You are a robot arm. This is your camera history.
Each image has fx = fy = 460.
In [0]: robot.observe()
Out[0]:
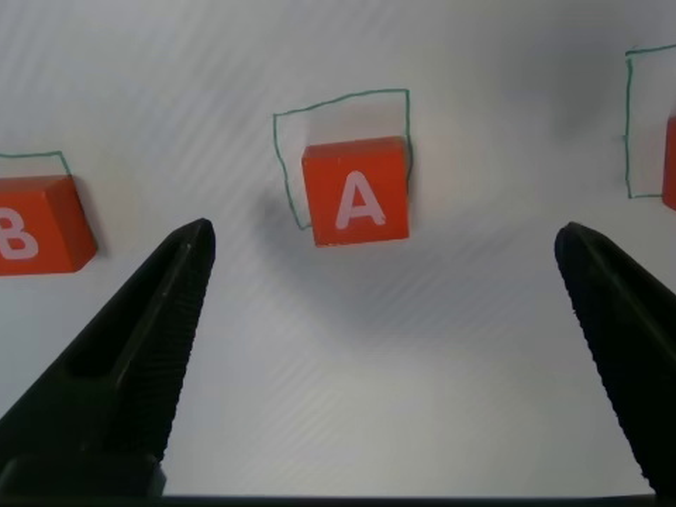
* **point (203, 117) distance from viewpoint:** 14.0cm
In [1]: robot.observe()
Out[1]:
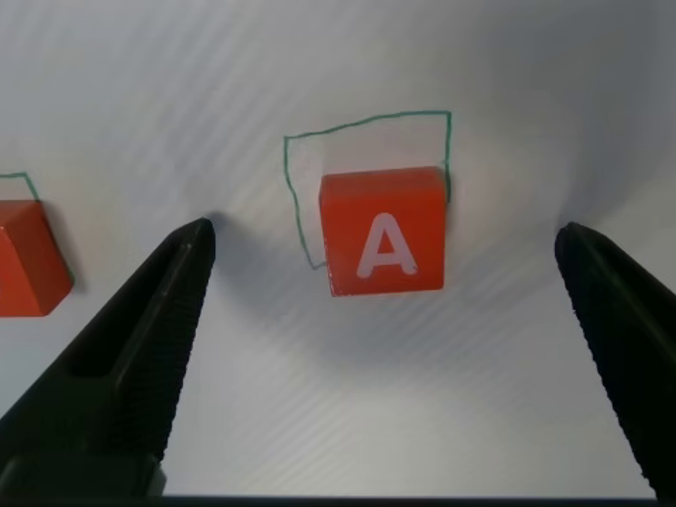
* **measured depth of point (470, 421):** 16.3cm
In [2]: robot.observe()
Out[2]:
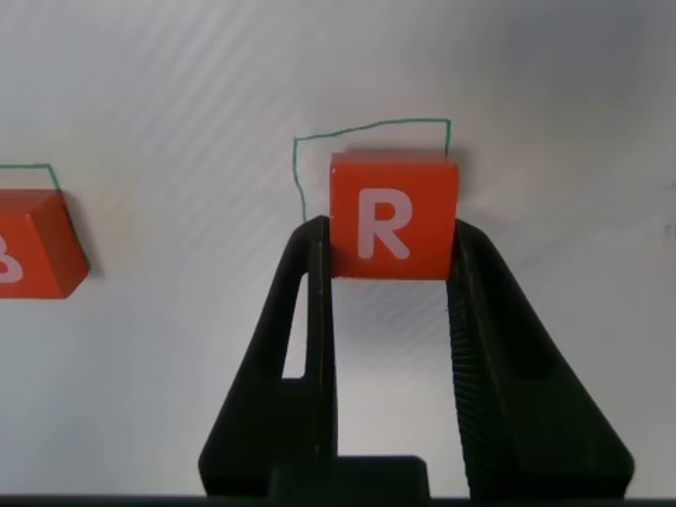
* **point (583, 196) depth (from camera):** 12.8cm
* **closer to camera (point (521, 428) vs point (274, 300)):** point (521, 428)
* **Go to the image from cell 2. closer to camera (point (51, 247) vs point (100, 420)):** point (51, 247)
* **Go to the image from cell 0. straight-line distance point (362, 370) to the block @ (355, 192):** 8.2cm
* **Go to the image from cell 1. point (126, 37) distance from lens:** 10.4cm
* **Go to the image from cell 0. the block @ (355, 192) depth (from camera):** 13.3cm
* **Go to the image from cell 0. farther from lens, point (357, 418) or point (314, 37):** point (357, 418)
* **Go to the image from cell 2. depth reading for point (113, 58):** 11.3cm
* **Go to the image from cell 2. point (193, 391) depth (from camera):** 17.4cm
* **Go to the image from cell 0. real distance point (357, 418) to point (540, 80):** 14.7cm
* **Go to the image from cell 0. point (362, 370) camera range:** 18.4cm
